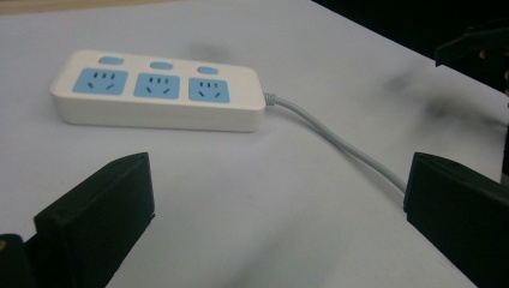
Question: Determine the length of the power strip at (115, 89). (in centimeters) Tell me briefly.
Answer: Somewhere around 16.6 cm.

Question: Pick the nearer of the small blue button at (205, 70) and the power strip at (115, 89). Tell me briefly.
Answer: The power strip, by the look of it.

